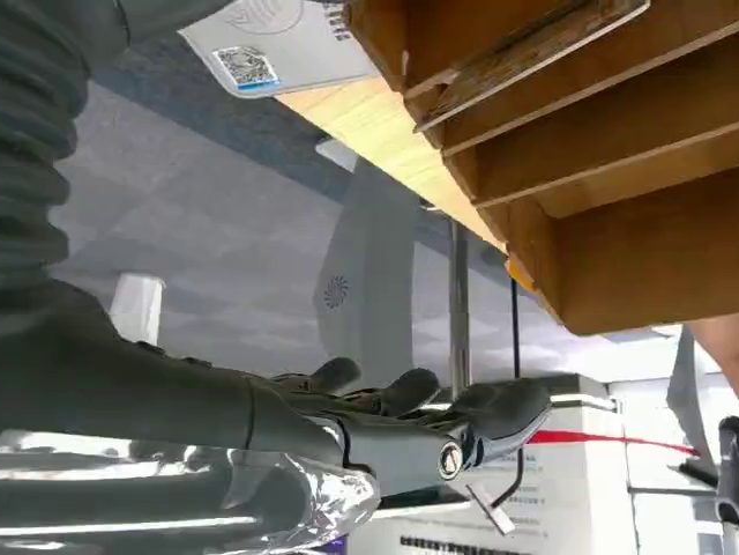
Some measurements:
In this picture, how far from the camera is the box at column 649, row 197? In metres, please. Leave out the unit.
0.221

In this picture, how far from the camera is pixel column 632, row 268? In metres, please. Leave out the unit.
0.217

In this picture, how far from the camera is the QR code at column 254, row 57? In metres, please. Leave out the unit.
0.231

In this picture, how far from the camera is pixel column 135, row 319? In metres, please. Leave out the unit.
2.887

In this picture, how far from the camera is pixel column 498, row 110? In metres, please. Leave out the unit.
0.167

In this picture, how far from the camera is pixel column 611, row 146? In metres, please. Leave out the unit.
0.162

